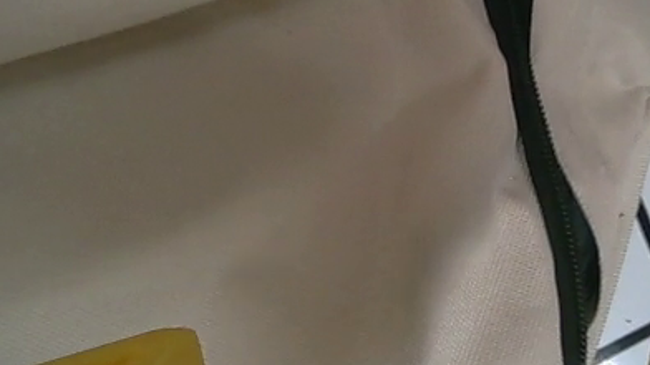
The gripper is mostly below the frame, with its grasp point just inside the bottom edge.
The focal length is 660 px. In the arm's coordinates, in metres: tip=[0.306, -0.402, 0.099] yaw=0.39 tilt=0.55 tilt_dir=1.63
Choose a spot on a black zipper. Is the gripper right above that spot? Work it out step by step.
Black zipper: at (546, 168)
Going straight down, the gripper lands at: (368, 276)
Offset right in the image ≈ 0.045 m
Offset up in the image ≈ 0.027 m
Image right, in the arm's axes = (cos(yaw), sin(yaw)) = (cos(0.39), sin(0.39)) = (0.925, 0.380)
Image up, in the arm's axes = (-sin(yaw), cos(yaw)) = (-0.380, 0.925)
Move = offset right × image right + offset up × image up = 0.045 × (0.925, 0.380) + 0.027 × (-0.380, 0.925) = (0.031, 0.042) m
Target = tip + move = (0.306, -0.402) + (0.031, 0.042) = (0.337, -0.360) m
Distance to move = √(0.031² + 0.042²) = 0.052 m
Lined up (within 0.02 m)? 0.052 ≥ 0.02, so no
